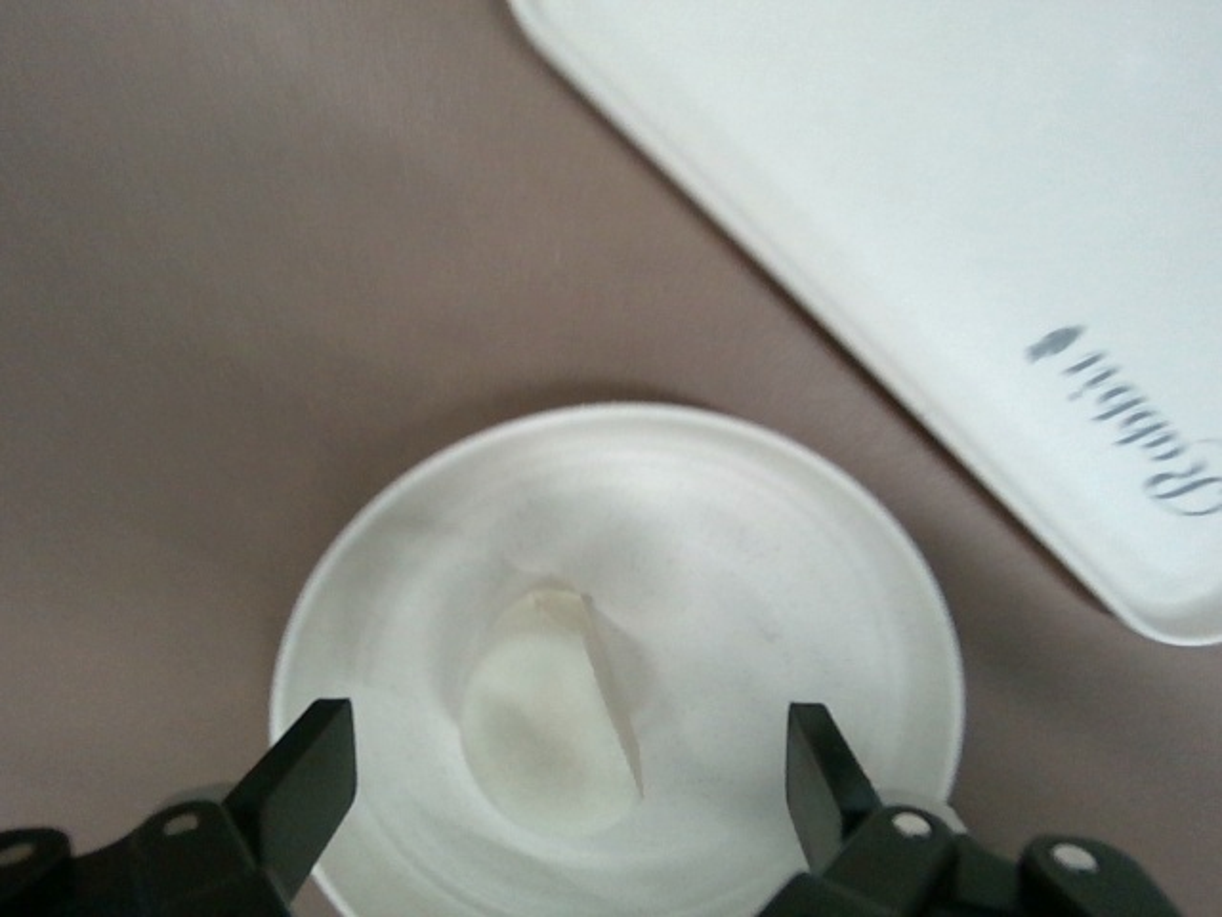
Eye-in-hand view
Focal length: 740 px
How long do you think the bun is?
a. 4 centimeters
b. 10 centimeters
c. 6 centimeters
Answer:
c
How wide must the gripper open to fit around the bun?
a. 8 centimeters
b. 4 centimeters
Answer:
b
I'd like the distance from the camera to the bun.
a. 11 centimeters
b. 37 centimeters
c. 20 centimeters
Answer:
c
